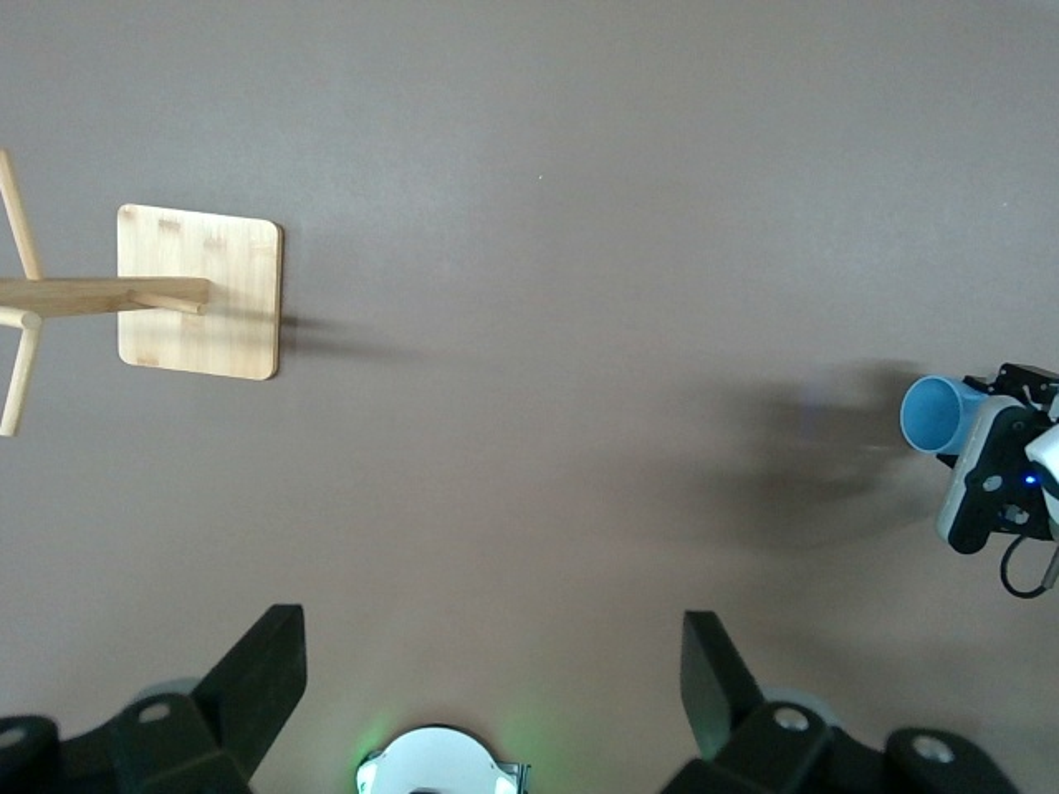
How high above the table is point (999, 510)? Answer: Its height is 25.0 cm.
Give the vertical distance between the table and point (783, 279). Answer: It's 0.0 cm up.
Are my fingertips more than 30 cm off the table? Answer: yep
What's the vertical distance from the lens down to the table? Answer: The camera is at 65.3 cm.
